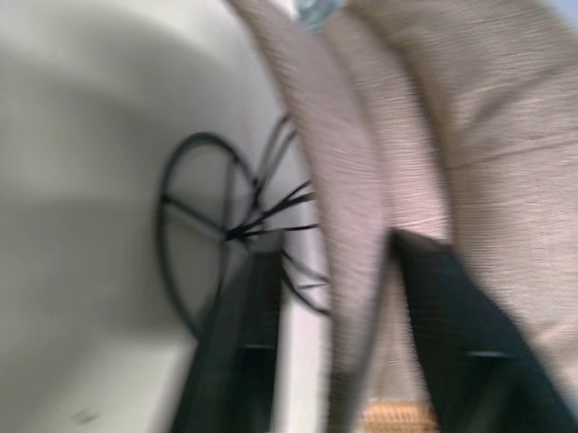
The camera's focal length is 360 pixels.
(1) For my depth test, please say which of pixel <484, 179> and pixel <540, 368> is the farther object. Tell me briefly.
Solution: That would be pixel <484, 179>.
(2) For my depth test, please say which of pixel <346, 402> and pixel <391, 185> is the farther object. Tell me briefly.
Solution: That would be pixel <391, 185>.
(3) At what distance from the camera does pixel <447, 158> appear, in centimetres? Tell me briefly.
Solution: Pixel <447, 158> sits about 11.1 centimeters away.
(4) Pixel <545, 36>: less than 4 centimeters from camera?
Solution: No.
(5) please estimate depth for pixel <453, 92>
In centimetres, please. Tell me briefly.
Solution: It's 11.0 centimeters away.
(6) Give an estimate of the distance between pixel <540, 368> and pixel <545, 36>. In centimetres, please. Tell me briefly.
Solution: About 9.5 centimeters.
